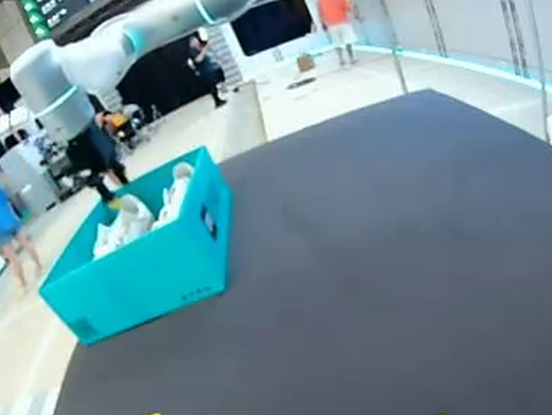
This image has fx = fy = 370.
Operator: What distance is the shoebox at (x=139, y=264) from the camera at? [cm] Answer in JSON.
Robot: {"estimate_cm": 51.5}
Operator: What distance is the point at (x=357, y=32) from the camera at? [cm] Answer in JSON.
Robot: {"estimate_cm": 702.3}
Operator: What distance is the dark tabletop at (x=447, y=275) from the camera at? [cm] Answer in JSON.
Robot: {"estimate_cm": 40.6}
